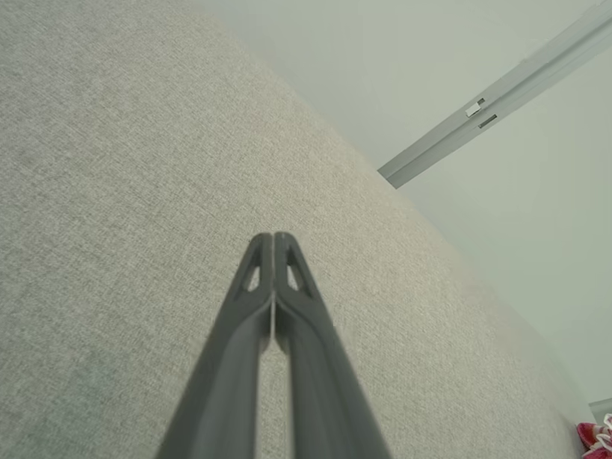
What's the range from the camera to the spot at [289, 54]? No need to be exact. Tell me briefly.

66 cm.

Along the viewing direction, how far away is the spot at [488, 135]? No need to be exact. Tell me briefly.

The spot at [488, 135] sits about 72 cm away.

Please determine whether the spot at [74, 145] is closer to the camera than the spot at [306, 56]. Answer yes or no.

yes

